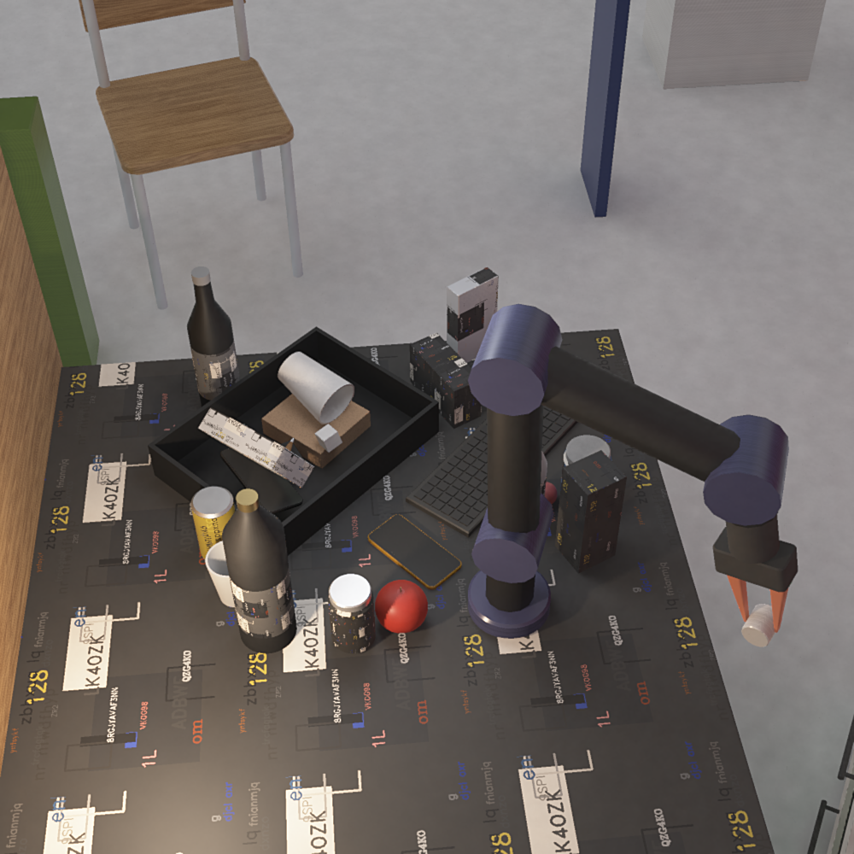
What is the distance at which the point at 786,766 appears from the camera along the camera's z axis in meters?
2.533

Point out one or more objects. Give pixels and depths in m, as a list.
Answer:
- cylinder (759, 626): 1.870 m
- phone (414, 552): 2.105 m

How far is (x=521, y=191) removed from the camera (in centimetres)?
386.3

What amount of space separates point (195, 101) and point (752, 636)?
7.094ft

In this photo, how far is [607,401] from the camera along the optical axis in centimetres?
163.9

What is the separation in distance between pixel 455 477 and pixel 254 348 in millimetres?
1311

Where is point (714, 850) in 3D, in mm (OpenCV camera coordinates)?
(387, 570, 1754)

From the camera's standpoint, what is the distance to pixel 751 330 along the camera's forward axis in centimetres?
342.2

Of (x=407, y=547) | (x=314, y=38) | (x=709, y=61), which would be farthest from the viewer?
(x=314, y=38)

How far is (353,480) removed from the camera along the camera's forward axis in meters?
2.156

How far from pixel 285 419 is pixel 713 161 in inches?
85.74

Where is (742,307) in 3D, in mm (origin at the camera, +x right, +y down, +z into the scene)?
(845, -319, 3487)

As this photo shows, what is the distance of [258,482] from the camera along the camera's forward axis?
2.131m

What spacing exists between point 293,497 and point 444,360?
1.244 feet

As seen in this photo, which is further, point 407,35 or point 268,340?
point 407,35

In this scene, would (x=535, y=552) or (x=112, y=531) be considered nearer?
(x=535, y=552)

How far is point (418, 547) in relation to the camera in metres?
2.112

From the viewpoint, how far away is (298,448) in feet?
7.393
